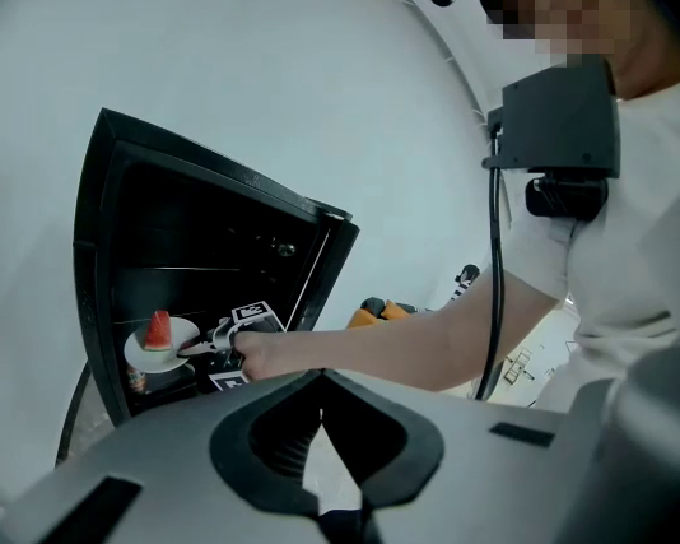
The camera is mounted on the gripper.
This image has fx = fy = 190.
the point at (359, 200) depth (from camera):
1.133 metres
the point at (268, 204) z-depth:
0.253 metres
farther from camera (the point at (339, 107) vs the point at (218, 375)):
The point at (339, 107)
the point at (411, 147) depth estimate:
1.170 metres
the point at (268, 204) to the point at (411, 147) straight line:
1.339 metres
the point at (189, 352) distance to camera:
0.255 metres
